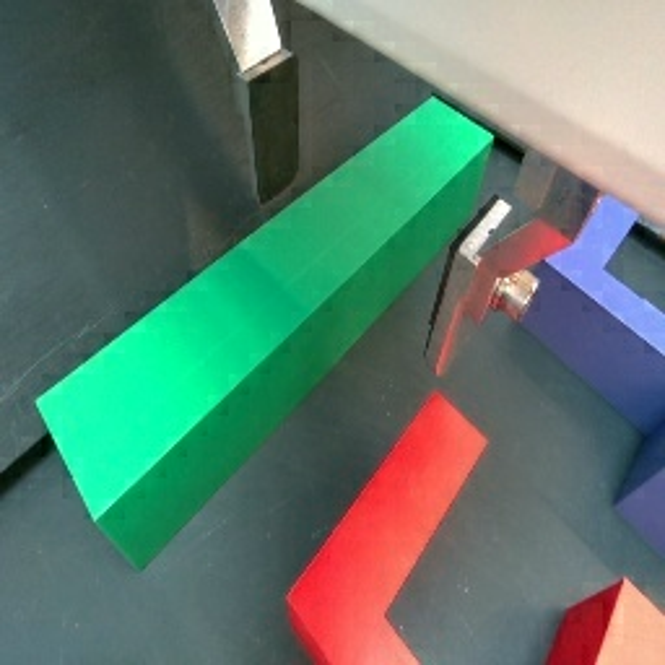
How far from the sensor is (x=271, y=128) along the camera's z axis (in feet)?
0.536

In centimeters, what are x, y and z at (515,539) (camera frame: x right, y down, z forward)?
(6.7, 5.3, 14.1)

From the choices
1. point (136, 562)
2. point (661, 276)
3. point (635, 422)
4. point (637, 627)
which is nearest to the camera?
point (637, 627)

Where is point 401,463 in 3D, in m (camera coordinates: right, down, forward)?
(0.023, 0.028, 0.120)

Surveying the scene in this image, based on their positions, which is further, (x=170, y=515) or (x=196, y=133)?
(x=196, y=133)

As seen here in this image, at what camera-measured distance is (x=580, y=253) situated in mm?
168

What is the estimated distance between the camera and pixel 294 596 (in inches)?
4.00

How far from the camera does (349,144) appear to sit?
219mm

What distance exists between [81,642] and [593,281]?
203mm

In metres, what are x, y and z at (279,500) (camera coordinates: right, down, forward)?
(-0.016, 0.044, 0.143)

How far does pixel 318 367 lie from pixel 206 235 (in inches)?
2.54

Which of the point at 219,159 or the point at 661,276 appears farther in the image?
the point at 661,276

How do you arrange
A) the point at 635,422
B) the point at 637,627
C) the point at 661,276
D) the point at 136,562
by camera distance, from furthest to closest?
the point at 661,276, the point at 635,422, the point at 136,562, the point at 637,627

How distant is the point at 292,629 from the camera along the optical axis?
0.125 metres

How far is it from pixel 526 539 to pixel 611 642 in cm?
4.1

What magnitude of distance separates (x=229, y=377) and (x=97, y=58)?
107 millimetres

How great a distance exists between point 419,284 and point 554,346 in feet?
0.205

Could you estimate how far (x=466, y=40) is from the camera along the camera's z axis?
6.1cm

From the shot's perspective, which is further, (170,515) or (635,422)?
(635,422)

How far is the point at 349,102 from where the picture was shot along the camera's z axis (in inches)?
8.63

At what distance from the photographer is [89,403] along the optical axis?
116 mm

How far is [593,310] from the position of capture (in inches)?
6.21

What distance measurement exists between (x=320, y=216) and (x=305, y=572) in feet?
0.322
